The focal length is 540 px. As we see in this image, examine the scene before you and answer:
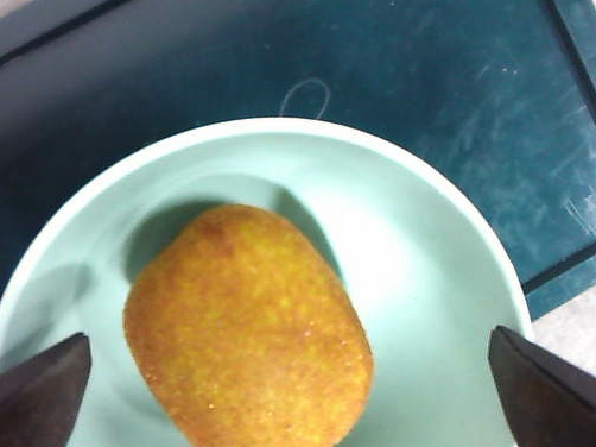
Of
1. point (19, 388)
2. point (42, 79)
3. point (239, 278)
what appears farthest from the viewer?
point (42, 79)

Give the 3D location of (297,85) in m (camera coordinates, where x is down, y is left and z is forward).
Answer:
(-0.045, 0.000, 0.176)

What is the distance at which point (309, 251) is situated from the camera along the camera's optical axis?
0.497 ft

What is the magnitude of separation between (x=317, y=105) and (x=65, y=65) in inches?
3.14

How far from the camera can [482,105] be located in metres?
0.183

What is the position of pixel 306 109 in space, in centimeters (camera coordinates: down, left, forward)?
(-3.7, -0.3, 17.7)

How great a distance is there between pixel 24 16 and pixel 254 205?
0.090m

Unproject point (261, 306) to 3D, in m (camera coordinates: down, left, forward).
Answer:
(0.021, 0.009, 0.135)

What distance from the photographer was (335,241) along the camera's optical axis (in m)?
0.175

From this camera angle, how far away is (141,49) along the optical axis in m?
0.169

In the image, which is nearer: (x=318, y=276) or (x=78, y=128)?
(x=318, y=276)

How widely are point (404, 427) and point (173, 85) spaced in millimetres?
127

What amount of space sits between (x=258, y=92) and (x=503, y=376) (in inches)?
4.36

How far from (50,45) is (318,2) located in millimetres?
85

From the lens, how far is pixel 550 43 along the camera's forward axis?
0.184 meters

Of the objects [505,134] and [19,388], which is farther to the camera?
[505,134]

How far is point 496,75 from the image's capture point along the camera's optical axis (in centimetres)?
18.3

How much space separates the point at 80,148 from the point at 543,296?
0.531 ft

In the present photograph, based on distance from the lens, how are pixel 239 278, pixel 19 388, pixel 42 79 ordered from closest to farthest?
pixel 19 388
pixel 239 278
pixel 42 79

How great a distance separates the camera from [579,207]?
18.9 cm

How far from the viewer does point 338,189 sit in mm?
165

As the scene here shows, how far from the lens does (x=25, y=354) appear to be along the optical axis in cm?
12.7

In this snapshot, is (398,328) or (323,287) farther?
(398,328)
